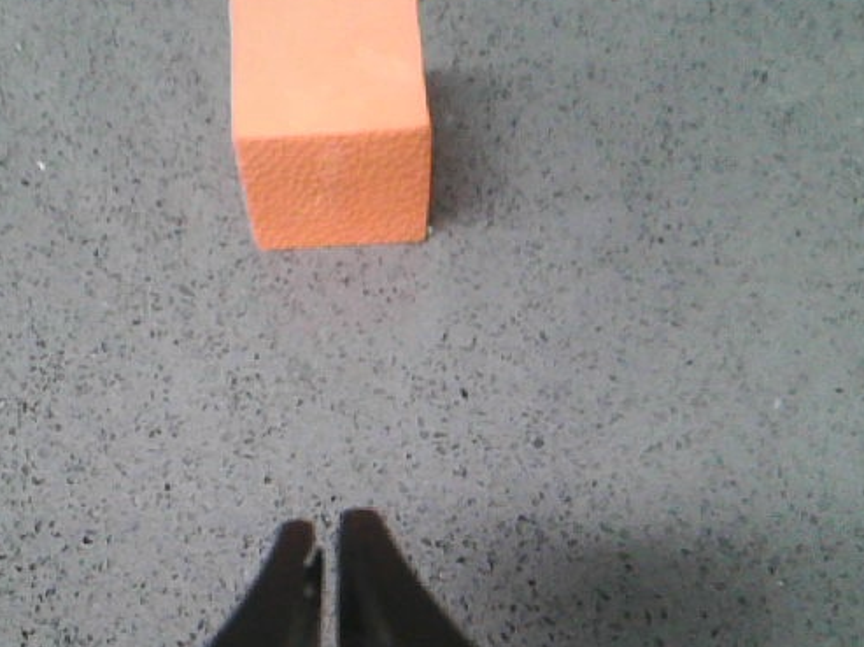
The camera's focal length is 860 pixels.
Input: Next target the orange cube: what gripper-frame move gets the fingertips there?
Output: Left: 0.2 centimetres / up: 4.2 centimetres / forward: 15.7 centimetres
